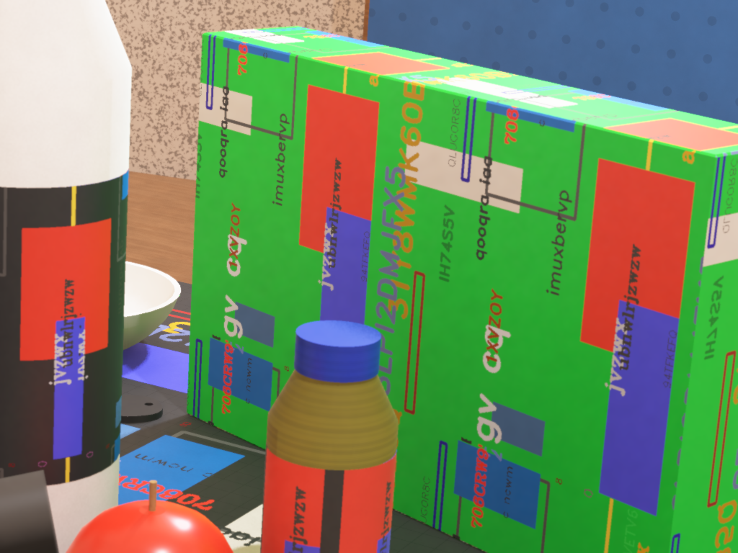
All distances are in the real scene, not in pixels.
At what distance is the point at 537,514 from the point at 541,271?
9.5 cm

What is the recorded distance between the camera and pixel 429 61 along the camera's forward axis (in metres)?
0.777

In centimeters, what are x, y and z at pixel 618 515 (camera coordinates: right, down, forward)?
(9.1, 8.7, 68.0)

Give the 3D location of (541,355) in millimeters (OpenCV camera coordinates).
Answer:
(65, 30, 696)

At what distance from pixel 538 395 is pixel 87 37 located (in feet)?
0.701

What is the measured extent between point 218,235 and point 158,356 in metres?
0.133

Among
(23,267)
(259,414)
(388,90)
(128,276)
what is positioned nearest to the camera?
(23,267)

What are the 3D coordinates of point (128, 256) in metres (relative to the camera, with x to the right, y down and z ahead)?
(-0.470, -0.039, 3.638)

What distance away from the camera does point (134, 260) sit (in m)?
3.616

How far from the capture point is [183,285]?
1.063m

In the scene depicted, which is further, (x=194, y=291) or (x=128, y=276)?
(x=128, y=276)

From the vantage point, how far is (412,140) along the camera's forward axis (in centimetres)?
72.8

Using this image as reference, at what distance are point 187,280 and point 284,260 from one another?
272.8 cm

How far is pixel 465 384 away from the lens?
727 mm

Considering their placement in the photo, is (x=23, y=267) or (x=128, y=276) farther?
(x=128, y=276)

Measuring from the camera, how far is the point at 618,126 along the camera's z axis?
0.664m

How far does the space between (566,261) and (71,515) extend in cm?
20.3

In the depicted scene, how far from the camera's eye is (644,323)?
65.8 cm

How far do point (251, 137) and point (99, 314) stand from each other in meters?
0.161

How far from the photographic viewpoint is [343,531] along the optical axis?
2.126ft

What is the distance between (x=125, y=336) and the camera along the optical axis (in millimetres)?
905

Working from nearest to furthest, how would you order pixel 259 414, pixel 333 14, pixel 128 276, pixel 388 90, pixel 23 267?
pixel 23 267, pixel 388 90, pixel 259 414, pixel 128 276, pixel 333 14

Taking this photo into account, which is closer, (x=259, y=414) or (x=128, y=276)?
(x=259, y=414)
